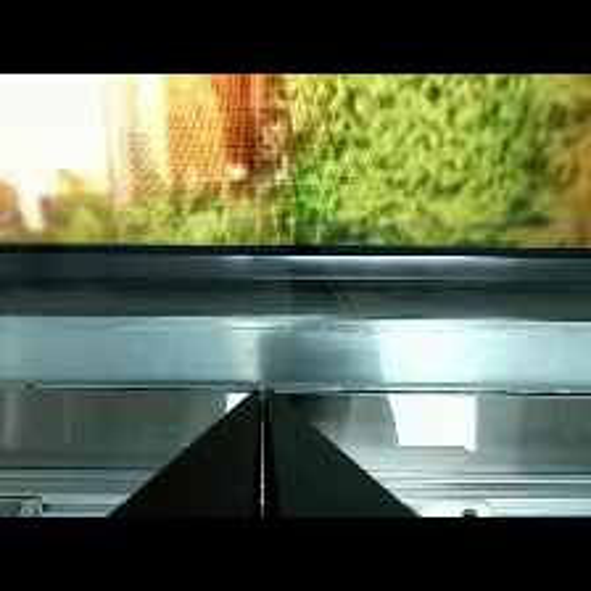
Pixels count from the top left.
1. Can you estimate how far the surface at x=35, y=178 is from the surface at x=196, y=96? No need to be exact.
Roughly 9 centimeters in a straight line.
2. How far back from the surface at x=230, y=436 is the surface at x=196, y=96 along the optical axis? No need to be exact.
I'd say 12 centimeters.
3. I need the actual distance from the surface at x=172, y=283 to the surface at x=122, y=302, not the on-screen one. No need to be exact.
About 3 centimeters, straight-line.
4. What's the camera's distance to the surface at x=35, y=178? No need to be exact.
30 centimeters, roughly.
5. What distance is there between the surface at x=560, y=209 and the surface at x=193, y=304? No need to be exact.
Around 19 centimeters, point to point.
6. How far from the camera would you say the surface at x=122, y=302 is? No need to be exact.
It's roughly 31 centimeters from the lens.
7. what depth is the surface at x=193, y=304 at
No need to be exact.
31 centimeters, roughly.
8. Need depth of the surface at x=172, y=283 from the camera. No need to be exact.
About 32 centimeters from the camera.
